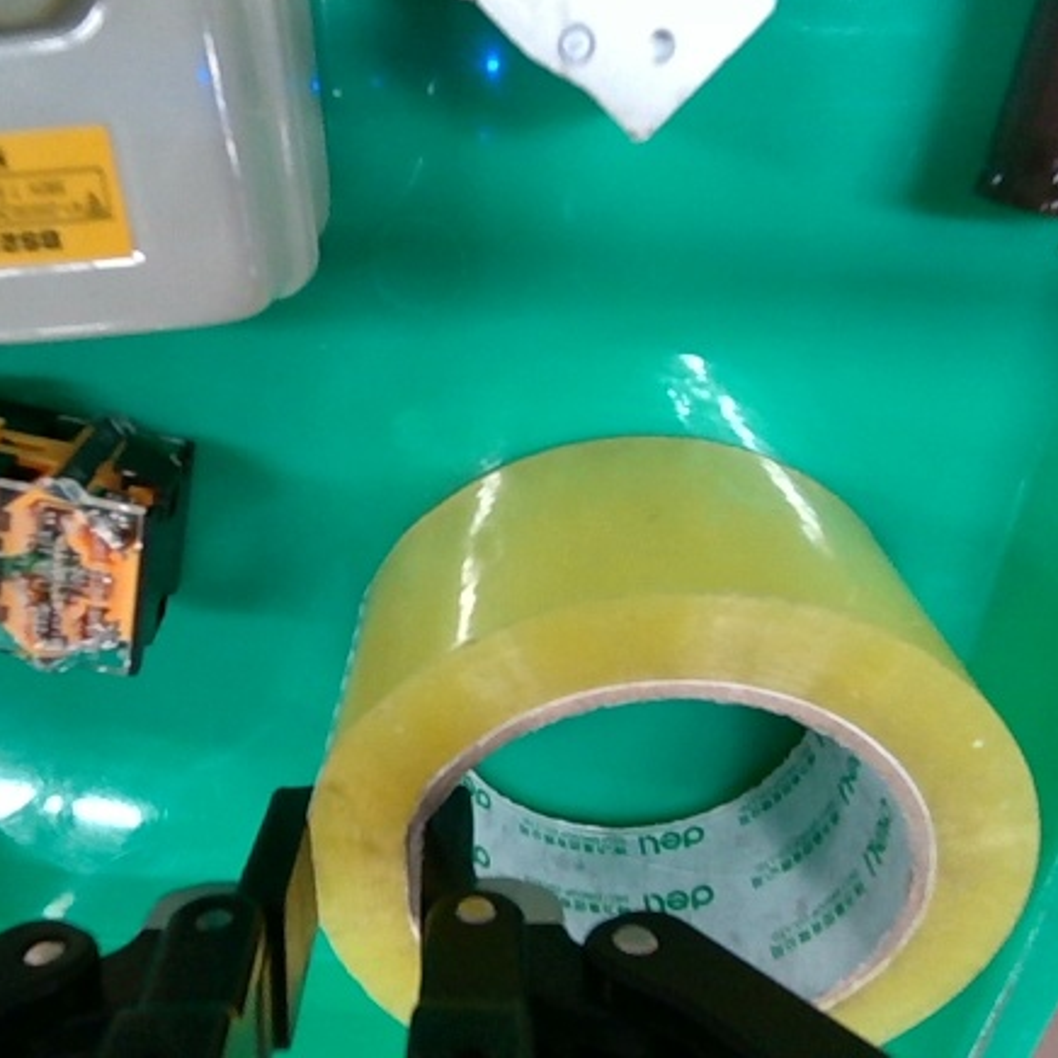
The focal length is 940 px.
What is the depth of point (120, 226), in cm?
10.3
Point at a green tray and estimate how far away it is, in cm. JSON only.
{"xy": [787, 275], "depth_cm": 14.9}
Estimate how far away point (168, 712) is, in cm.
19.9
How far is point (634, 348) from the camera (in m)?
0.156
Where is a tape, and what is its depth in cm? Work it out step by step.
Pixel: (603, 573)
Edge pixels: (338, 717), (1017, 751)
Span in pixels = sqrt((1017 - 338)^2 + (751 - 717)^2) = 680 px
Real span ≈ 9.6 cm
Distance = focal length * real span / span in pixels = 940 * 9.6 / 680 = 13.3 cm
